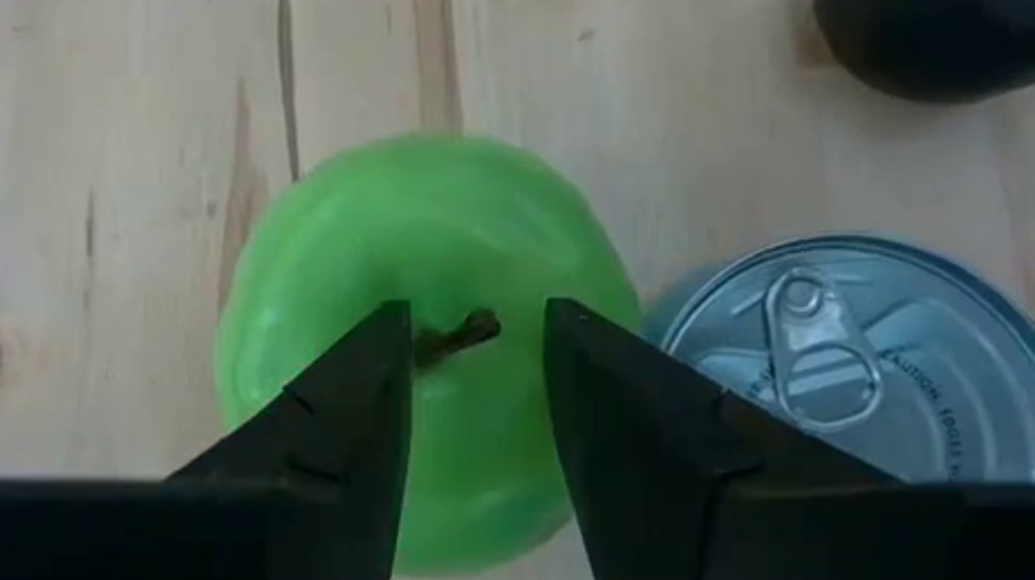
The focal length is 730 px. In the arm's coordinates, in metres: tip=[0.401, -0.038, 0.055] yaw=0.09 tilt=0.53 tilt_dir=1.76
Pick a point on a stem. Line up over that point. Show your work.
Stem: at (469, 330)
Going straight down, the gripper lands at: (483, 325)
Gap right in the image ≈ -0.002 m
Gap up in the image ≈ -0.001 m
Image right, in the arm's axes = (cos(yaw), sin(yaw)) = (cos(0.09), sin(0.09)) = (0.996, 0.090)
Image up, in the arm's axes = (-sin(yaw), cos(yaw)) = (-0.090, 0.996)
Move = gap right × image right + gap up × image up = -0.002 × (0.996, 0.090) + (-0.001) × (-0.090, 0.996) = (-0.002, -0.001) m
Target = tip + move = (0.401, -0.038) + (-0.002, -0.001) = (0.399, -0.039) m
Distance to move = √((-0.002)² + (-0.001)²) = 0.002 m
Already lined up (within 0.02 m)? 0.002 < 0.02, so yes
